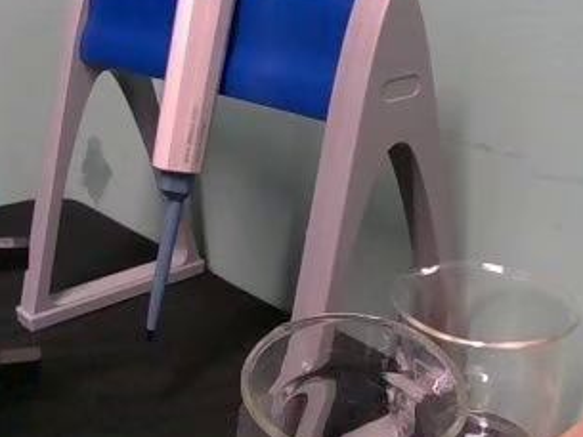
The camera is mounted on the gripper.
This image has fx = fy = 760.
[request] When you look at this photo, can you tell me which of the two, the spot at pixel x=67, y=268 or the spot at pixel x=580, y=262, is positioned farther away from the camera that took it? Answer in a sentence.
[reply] The spot at pixel x=67, y=268 is further.
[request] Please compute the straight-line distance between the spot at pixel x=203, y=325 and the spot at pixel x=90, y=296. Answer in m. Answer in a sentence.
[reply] It's about 0.097 metres.
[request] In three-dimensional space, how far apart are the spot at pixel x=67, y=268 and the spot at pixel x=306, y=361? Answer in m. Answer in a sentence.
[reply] That's roughly 0.570 metres.
